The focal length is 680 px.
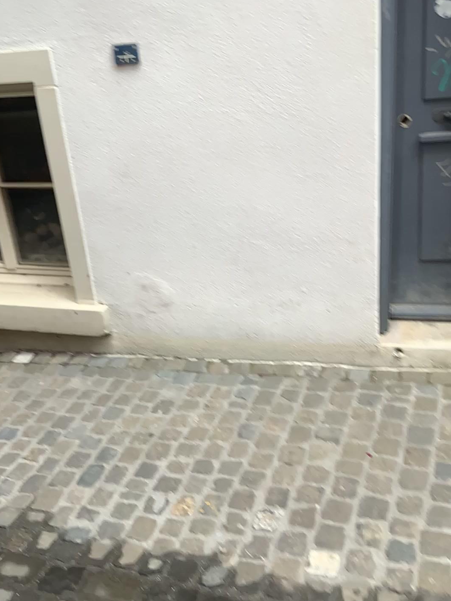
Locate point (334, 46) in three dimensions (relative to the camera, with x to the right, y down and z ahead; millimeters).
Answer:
(388, -906, 2424)

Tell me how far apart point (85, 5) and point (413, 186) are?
1.49 metres

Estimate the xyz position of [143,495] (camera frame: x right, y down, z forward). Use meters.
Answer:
(-0.30, 0.70, 2.45)

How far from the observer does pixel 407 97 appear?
262cm

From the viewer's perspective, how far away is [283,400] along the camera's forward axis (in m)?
2.86

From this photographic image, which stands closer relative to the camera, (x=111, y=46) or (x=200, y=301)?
(x=111, y=46)

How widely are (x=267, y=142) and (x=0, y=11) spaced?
4.09 feet

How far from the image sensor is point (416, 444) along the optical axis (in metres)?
2.51

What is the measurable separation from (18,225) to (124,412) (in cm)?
148

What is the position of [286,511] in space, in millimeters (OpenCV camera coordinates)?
(202, 703, 2293)

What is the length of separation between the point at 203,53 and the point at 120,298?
1.20 m

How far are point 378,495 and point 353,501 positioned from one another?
0.09 meters

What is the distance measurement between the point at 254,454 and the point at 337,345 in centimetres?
64

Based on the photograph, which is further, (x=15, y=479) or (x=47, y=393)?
(x=47, y=393)

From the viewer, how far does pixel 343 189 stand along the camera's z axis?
8.65ft

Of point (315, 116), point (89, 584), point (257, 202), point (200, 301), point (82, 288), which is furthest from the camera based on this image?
point (82, 288)

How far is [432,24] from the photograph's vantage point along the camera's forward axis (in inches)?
98.4

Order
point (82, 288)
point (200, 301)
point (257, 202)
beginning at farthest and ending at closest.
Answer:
point (82, 288) → point (200, 301) → point (257, 202)

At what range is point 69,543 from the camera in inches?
90.2

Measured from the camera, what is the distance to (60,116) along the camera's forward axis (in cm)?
287

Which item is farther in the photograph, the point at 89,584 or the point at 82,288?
the point at 82,288

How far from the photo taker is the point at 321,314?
289cm

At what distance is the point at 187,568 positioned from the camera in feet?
7.00
